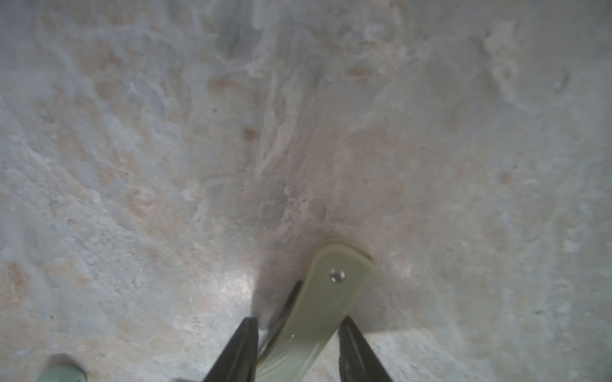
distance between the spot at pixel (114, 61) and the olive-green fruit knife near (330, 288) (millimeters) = 110
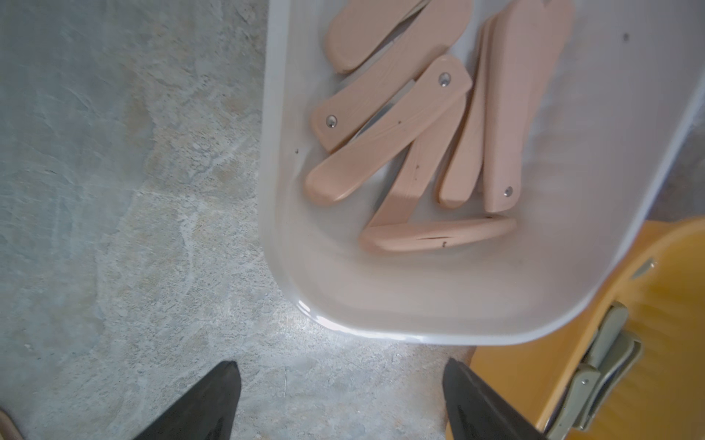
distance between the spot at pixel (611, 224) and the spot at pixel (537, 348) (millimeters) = 74
